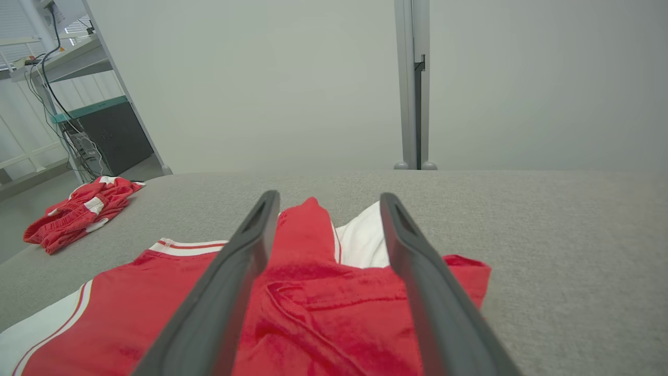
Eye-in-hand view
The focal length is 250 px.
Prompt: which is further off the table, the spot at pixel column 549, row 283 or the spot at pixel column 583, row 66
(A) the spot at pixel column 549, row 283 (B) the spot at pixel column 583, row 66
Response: (B)

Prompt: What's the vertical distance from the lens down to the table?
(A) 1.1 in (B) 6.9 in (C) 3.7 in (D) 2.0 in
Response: (B)

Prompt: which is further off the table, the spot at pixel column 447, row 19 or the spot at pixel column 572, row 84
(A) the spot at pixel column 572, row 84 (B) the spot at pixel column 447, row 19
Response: (B)

